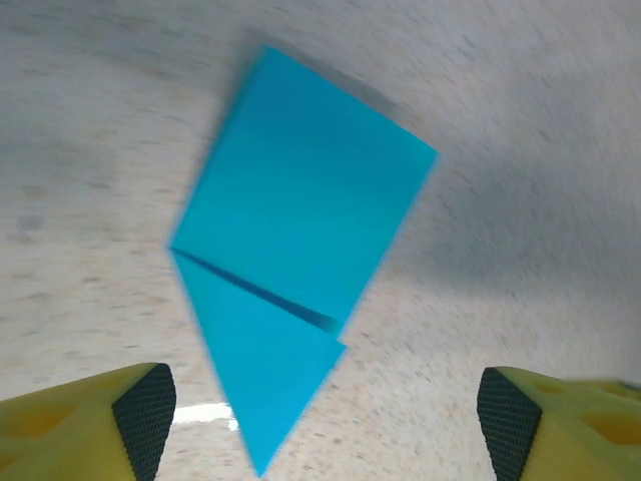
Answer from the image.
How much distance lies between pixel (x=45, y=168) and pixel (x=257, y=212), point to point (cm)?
That's roughly 8.1 cm.
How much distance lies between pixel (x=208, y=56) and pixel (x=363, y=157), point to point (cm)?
That's roughly 8.0 cm.
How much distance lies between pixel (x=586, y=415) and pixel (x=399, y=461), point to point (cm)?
That's roughly 23.4 cm.
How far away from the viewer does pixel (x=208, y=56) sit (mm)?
Depth: 166 mm.
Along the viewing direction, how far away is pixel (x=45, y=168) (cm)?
I'd estimate 14.2 cm.
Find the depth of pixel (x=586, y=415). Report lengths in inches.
About 2.7 in from the camera.
